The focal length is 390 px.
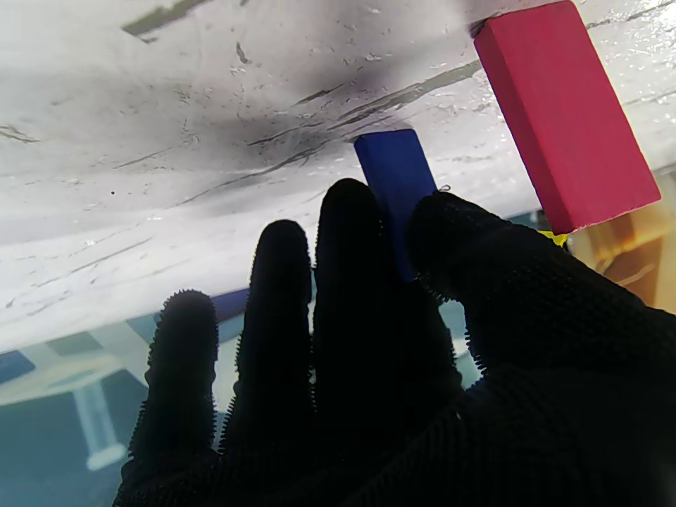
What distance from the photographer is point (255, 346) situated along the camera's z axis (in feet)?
0.375

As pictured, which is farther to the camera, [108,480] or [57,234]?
[108,480]

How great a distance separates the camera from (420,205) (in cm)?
9.1

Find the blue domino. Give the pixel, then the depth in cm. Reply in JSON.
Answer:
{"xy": [393, 165], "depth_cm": 10.4}

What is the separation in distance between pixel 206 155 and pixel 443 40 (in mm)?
55

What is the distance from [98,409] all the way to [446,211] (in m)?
0.522

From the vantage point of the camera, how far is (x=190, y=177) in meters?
0.098

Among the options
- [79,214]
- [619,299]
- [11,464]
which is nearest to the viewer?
[619,299]

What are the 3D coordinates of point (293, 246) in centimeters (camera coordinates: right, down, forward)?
(-1.3, -0.2, 12.0)

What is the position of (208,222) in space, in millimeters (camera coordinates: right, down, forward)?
(-46, -11, 142)

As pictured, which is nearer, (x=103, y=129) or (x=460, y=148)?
(x=103, y=129)

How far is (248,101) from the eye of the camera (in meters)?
0.073

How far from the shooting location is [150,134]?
72 millimetres

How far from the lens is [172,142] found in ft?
0.256

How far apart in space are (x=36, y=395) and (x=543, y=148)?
560 millimetres

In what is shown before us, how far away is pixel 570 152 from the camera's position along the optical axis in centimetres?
6.6

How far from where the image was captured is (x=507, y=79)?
68 mm

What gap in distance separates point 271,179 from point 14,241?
68mm
